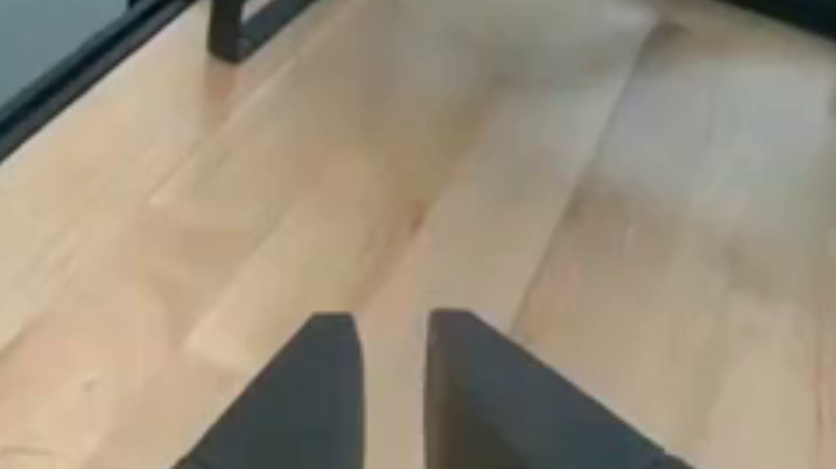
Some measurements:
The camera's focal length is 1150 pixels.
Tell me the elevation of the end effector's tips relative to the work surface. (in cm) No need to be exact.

about 20 centimeters

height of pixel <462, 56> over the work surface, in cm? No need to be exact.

about 0 centimeters

